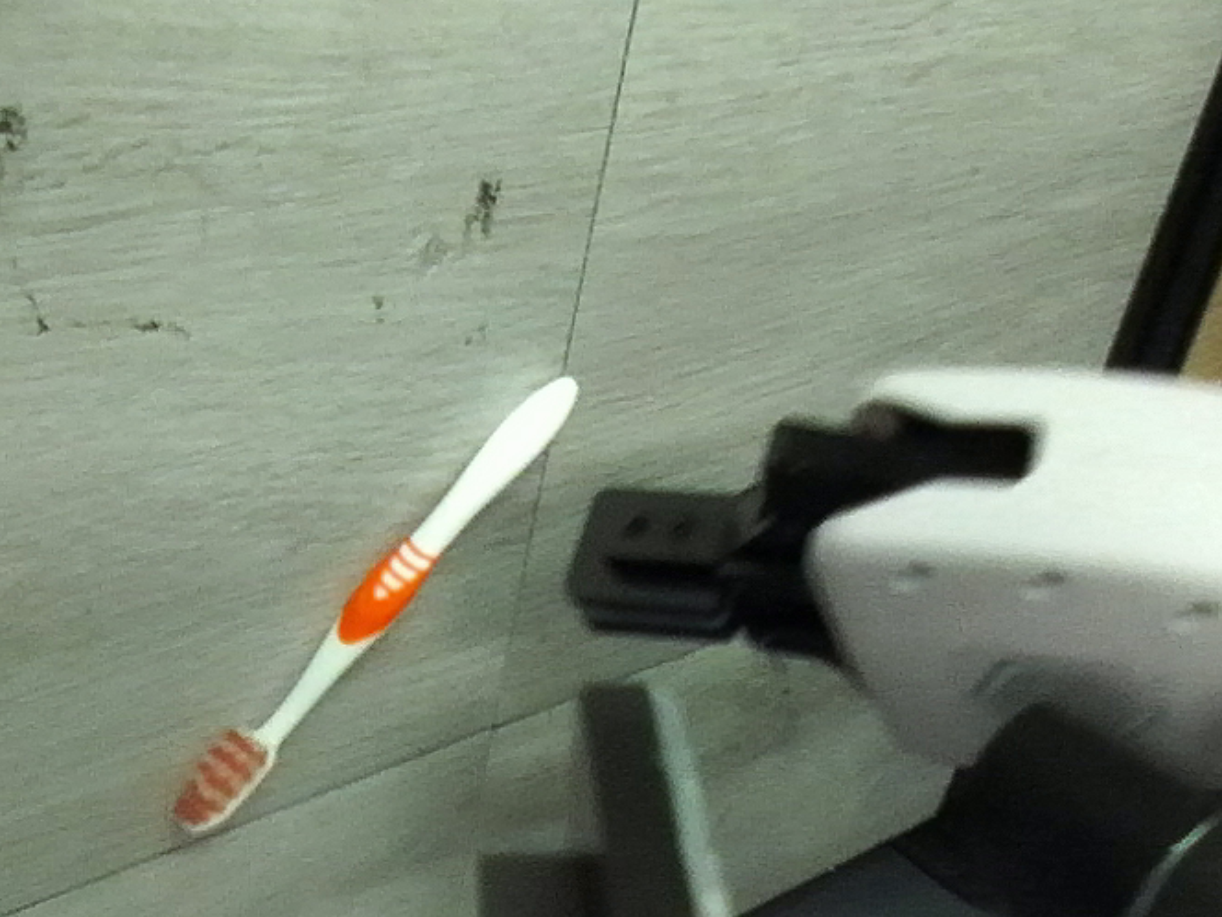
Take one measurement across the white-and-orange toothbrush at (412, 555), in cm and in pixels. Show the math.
Real size ≈ 16.1 cm
Endpoints: (179, 828), (565, 377)
Size in pixels = √((565 − 179)² + (828 − 377)²) = 594 px
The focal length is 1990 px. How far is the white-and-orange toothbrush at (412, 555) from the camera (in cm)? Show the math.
Distance from the camera = focal length × real size ÷ size in pixels = 1990 × 16.1 ÷ 594 = 53.9 cm
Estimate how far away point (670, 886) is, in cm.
12.2
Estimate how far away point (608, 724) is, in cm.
13.8
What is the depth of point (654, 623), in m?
0.48
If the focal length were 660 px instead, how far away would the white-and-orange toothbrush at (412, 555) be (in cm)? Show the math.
Distance from the camera = focal length × real size ÷ size in pixels = 660 × 16.1 ÷ 594 = 17.9 cm
